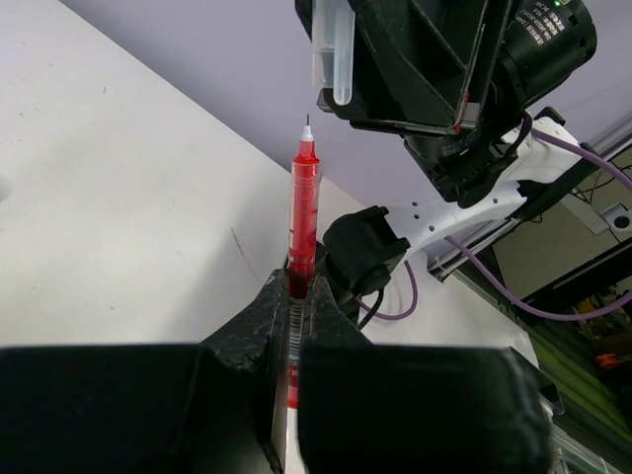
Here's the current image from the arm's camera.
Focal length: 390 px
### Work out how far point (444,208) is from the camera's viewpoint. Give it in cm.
Point (444,208) lies at roughly 45.0 centimetres from the camera.

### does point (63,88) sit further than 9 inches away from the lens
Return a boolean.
True

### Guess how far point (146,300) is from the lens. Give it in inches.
Point (146,300) sits 14.9 inches from the camera.

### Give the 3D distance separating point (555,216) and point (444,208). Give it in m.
The distance from point (555,216) to point (444,208) is 3.339 metres.

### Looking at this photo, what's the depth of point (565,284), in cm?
In camera coordinates, point (565,284) has a depth of 297.3 centimetres.

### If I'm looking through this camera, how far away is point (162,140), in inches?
Measured from the camera, point (162,140) is 21.2 inches away.

